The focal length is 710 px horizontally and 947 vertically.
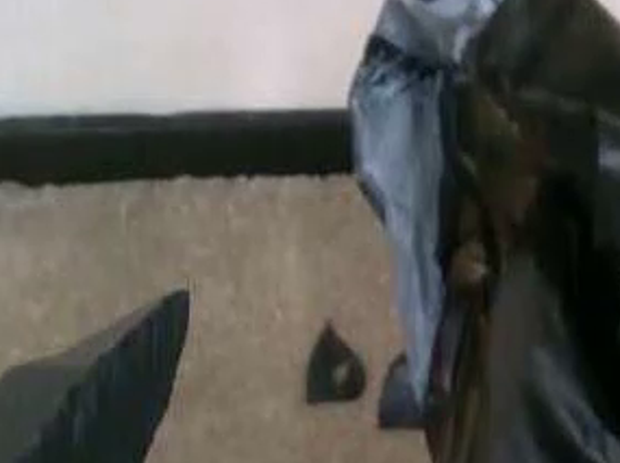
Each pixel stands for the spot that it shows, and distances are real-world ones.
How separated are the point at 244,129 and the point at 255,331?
115 millimetres

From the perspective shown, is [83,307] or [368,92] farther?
[83,307]

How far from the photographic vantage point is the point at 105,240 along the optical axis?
52.8 cm

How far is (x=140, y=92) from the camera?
51.0 cm

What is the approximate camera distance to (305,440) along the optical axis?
48.1cm

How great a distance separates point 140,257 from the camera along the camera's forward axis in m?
0.53

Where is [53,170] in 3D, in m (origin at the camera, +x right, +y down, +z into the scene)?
(-0.179, -0.031, 0.535)

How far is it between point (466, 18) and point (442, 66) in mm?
15

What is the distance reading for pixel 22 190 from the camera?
538mm

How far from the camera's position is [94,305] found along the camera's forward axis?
50.6cm

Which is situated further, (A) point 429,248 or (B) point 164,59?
(B) point 164,59

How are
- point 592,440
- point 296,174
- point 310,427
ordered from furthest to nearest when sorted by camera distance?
point 296,174 > point 310,427 > point 592,440

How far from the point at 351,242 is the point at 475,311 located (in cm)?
32.4

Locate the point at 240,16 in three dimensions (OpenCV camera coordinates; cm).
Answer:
(-4.2, -10.4, 47.9)

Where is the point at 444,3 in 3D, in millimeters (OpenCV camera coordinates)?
(50, -62, 258)

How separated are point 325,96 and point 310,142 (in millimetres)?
34

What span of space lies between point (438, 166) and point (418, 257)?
0.03m

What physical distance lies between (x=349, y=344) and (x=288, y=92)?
0.477 feet

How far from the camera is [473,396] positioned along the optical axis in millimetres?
218

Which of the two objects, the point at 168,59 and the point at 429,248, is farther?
the point at 168,59

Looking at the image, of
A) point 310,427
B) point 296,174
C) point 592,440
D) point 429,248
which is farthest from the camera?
point 296,174

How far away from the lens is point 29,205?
53.4cm

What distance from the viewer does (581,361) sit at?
20.0cm
